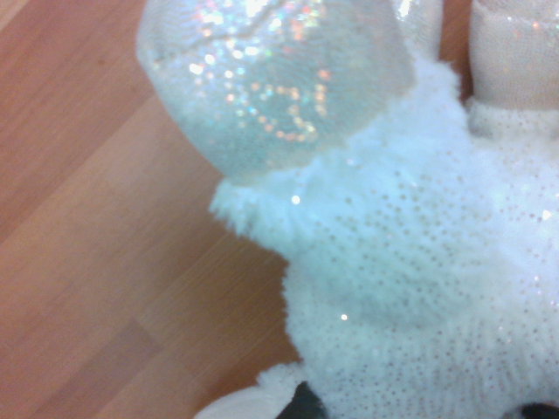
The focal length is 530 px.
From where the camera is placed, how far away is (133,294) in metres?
0.152

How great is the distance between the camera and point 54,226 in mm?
151

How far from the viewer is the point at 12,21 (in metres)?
0.143

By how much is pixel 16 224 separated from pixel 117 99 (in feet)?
0.151

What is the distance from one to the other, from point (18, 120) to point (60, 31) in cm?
2.7

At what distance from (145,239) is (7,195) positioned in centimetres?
4.0

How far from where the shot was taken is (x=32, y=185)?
0.150m

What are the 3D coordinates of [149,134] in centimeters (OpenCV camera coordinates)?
(-3.6, -1.9, 14.5)

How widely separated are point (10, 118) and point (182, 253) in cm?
6.0

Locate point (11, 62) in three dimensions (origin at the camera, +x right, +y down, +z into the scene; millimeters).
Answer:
(-73, -39, 145)

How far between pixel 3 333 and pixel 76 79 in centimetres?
7.5

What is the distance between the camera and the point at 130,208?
0.491ft

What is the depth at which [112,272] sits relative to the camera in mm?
152

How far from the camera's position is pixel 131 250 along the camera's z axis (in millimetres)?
151

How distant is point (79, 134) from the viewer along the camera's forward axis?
14.8 centimetres

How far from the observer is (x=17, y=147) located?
0.149 m

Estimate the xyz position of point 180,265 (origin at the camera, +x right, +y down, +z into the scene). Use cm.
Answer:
(-2.9, 1.8, 15.1)

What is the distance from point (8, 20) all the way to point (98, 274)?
73mm
